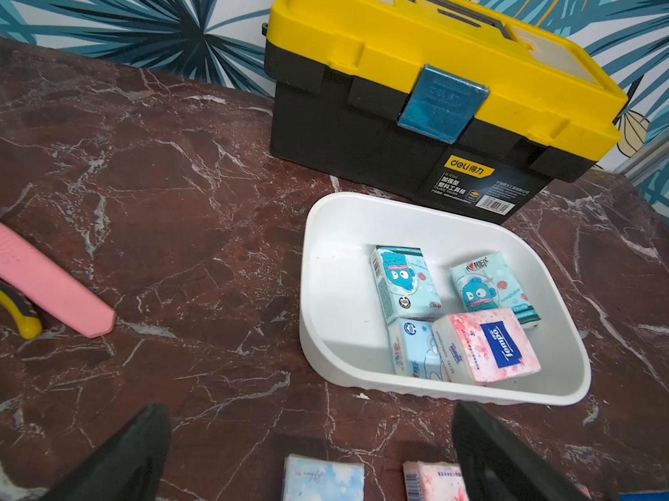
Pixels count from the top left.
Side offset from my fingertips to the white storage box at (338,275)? Right by 0.029 metres.
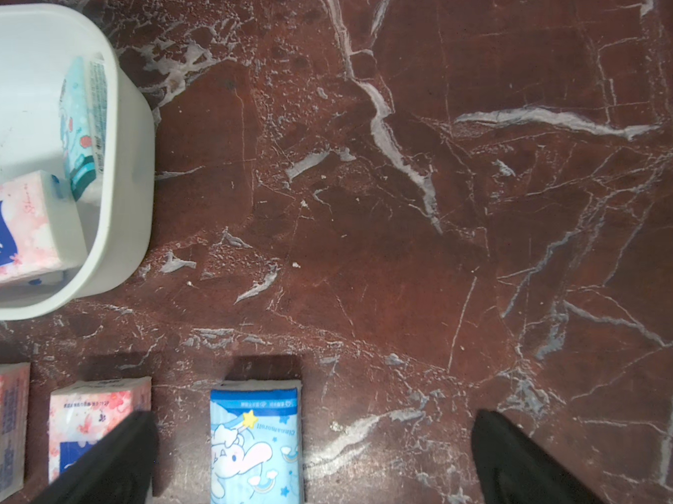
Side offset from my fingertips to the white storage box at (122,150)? Left by 0.107 metres.
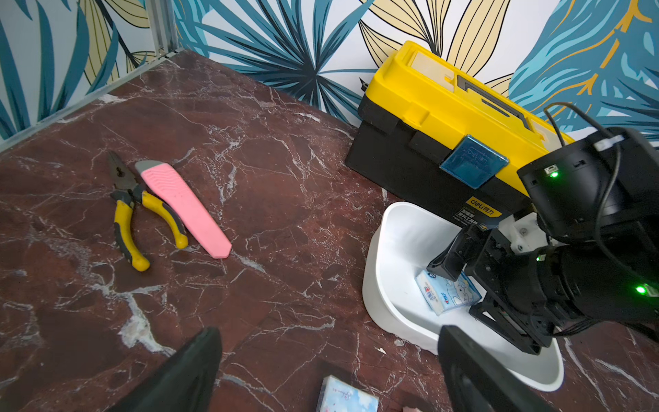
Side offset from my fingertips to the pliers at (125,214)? Left by 0.219 metres.
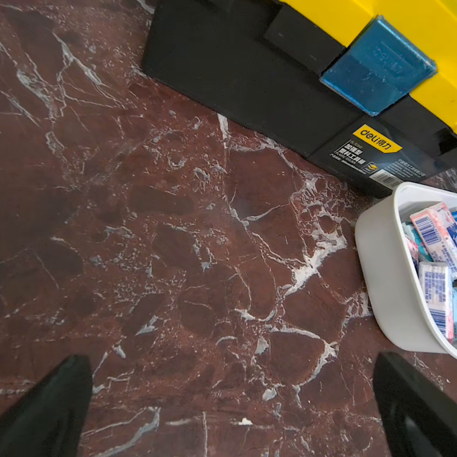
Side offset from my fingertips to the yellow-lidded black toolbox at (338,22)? Right by 0.073 metres.
